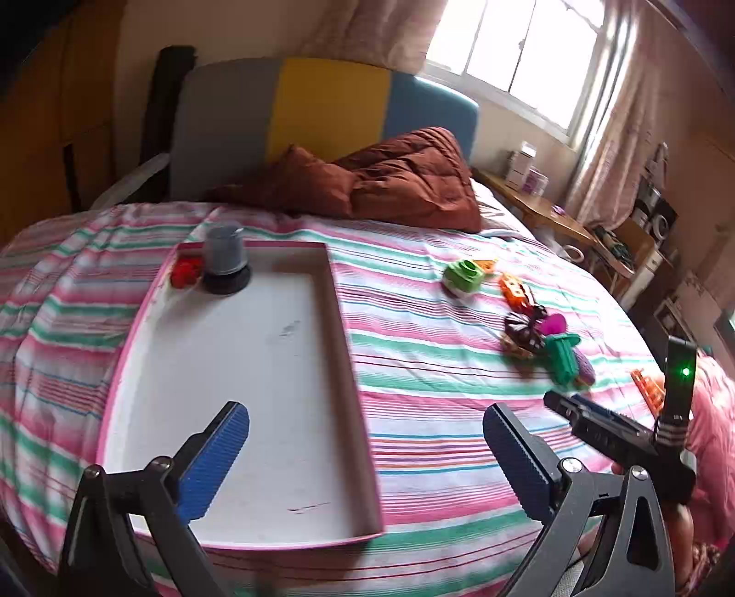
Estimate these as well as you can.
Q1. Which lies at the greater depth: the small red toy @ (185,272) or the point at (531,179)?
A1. the point at (531,179)

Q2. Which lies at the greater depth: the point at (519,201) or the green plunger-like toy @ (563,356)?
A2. the point at (519,201)

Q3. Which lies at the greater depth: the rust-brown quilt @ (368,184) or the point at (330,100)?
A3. the point at (330,100)

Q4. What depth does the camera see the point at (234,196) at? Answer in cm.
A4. 41.3 cm

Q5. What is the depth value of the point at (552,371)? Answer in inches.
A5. 12.4 in

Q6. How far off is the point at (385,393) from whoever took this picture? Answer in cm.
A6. 23.7 cm

